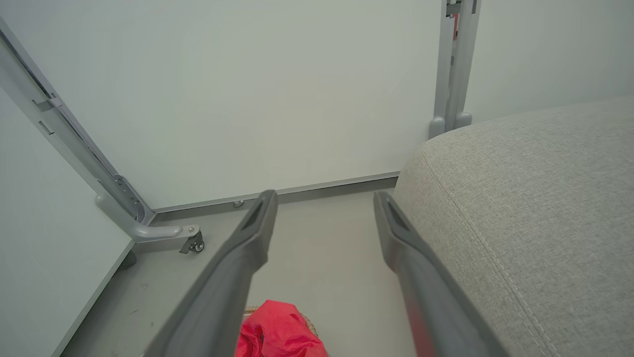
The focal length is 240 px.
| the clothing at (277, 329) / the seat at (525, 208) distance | 338 mm. |
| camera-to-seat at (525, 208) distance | 232 mm. |
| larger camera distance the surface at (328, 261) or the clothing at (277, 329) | The surface at (328, 261). |
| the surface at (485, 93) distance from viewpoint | 594 mm. |
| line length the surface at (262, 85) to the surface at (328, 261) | 469 mm. |
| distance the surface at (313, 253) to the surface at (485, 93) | 601 mm. |
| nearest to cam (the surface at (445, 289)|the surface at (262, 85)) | The surface at (445, 289). |
